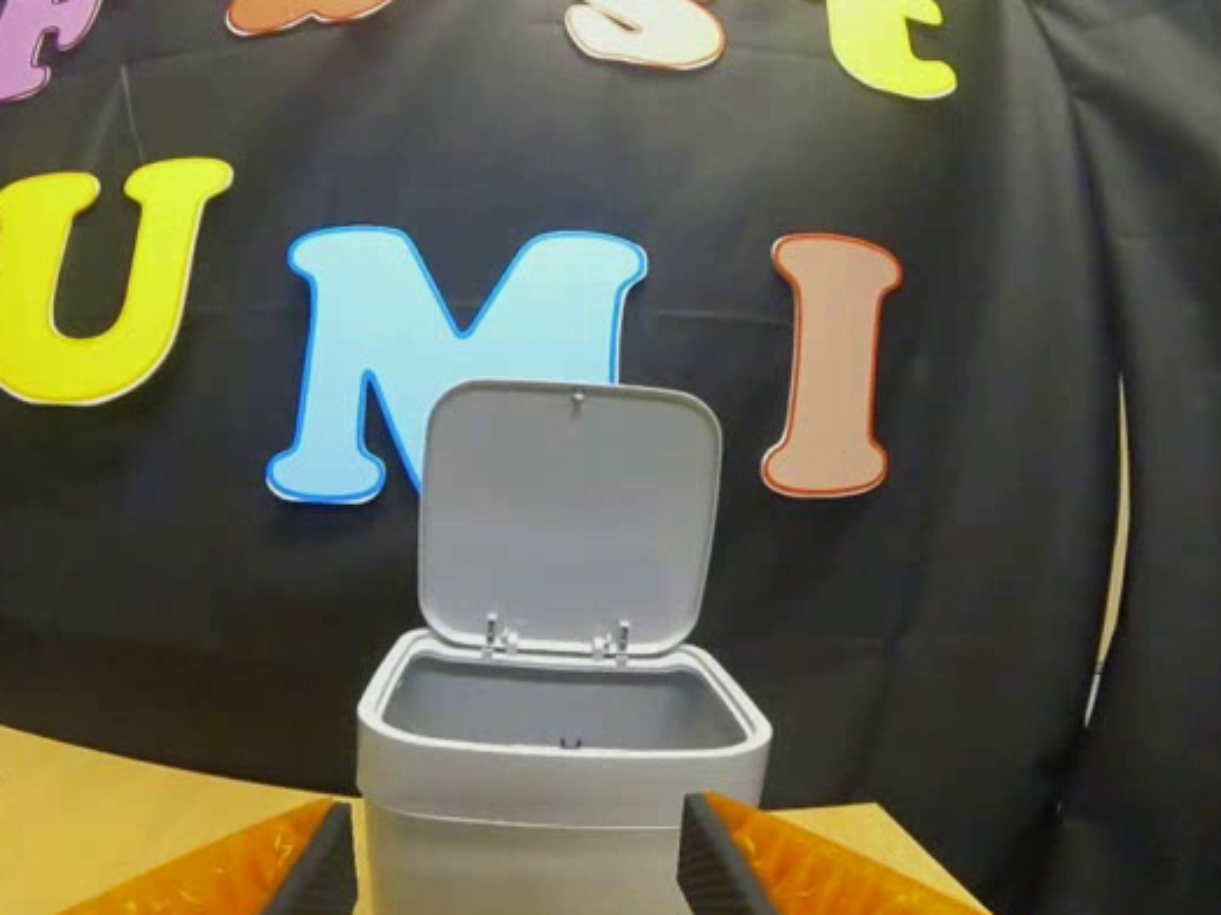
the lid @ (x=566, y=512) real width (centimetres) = 19.1
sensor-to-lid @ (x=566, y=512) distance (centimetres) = 47.5
